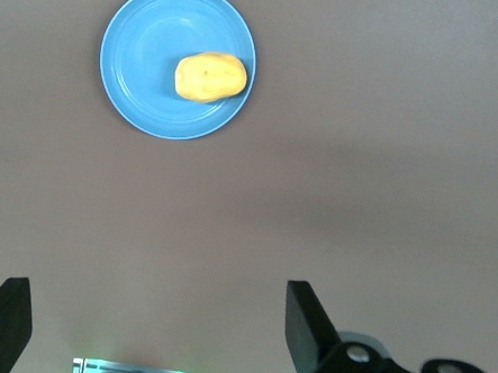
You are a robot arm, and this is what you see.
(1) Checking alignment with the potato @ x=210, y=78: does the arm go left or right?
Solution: Right.
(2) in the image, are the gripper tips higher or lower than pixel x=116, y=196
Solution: Lower.
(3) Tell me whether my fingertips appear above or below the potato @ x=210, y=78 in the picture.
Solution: Below.
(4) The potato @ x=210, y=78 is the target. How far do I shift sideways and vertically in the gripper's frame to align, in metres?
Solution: 0.04 metres to the right, 0.08 metres up.
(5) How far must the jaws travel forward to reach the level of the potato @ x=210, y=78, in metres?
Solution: 0.38 metres.
